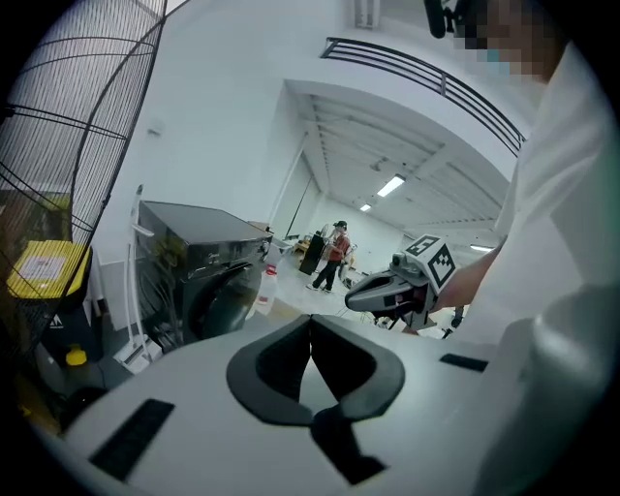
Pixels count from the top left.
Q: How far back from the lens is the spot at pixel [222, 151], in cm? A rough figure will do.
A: 98
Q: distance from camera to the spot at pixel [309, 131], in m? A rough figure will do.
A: 2.10
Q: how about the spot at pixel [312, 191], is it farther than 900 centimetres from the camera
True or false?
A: false
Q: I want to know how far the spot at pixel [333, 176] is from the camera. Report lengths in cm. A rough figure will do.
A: 408
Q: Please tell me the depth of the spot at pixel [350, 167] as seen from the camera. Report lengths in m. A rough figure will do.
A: 3.10
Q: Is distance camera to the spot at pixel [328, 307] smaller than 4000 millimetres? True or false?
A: true
